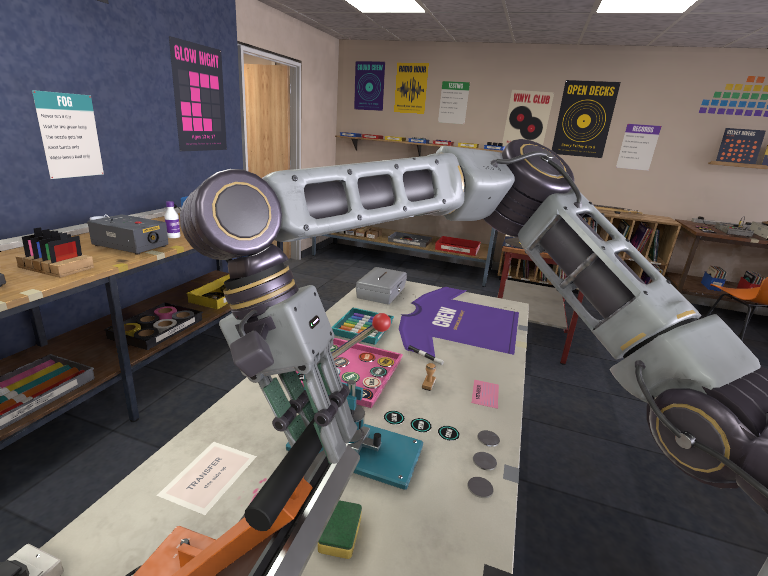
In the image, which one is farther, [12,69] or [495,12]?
[495,12]

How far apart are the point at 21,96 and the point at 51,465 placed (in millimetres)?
1724

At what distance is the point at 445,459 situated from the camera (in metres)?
1.010

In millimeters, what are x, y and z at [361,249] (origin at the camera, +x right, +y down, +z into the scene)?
(-291, -497, 5440)

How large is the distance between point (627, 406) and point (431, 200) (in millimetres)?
2753

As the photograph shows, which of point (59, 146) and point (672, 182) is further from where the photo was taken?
point (672, 182)

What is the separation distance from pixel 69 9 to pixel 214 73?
3.483 ft

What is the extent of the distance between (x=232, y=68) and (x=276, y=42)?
2.268 feet

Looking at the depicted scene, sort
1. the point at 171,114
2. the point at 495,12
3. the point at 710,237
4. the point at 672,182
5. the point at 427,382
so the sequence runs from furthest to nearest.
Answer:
1. the point at 672,182
2. the point at 710,237
3. the point at 495,12
4. the point at 171,114
5. the point at 427,382

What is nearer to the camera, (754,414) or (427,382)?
(754,414)

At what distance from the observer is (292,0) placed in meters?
3.340

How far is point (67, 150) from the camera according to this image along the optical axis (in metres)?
2.239

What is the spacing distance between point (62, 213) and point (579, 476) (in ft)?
9.882

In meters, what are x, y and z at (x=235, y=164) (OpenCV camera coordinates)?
(-1.243, -1.034, 3.525)

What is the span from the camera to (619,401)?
2.687 metres

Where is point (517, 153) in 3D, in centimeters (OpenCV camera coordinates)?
(17.2, -17.3, 54.2)

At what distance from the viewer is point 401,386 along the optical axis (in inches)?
50.32

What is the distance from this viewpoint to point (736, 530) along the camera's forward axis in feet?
6.034

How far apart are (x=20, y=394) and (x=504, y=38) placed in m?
4.576

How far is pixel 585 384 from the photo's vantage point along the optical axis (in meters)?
2.843

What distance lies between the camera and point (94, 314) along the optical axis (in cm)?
256.4

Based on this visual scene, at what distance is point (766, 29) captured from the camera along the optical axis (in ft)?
10.191

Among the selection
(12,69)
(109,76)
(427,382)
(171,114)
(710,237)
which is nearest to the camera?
(427,382)
